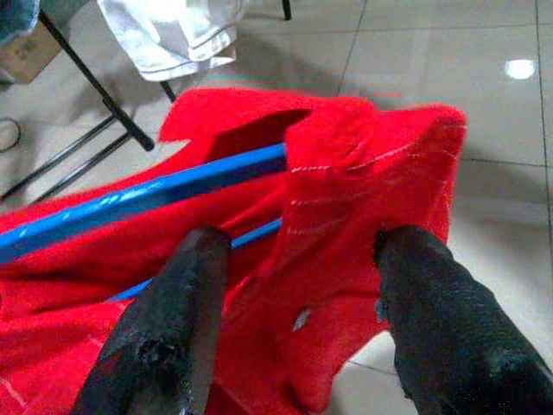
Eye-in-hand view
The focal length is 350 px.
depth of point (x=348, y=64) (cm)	107
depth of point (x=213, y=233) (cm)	9
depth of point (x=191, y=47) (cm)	32
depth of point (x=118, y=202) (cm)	8
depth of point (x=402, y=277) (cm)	8
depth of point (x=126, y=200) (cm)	8
